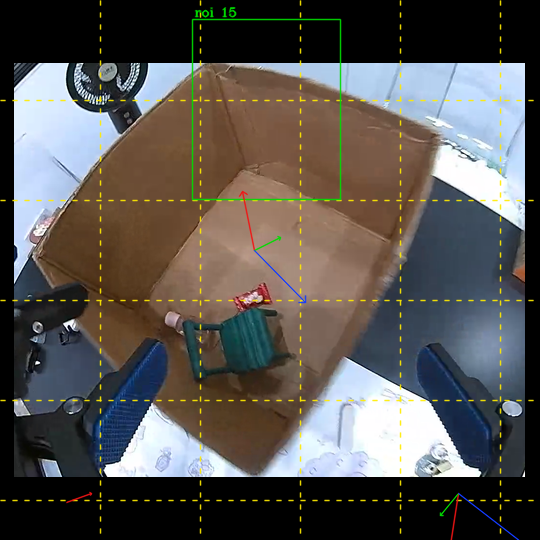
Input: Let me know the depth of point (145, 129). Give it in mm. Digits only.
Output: 274
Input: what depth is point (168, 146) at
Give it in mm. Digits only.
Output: 314
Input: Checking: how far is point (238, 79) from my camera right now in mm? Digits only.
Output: 294
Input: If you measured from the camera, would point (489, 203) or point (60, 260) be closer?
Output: point (60, 260)
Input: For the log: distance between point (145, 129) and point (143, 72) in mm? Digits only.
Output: 553
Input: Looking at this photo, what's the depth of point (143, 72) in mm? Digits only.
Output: 622
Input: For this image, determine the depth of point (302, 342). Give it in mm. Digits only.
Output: 365
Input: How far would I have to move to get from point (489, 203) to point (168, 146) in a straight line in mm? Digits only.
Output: 838
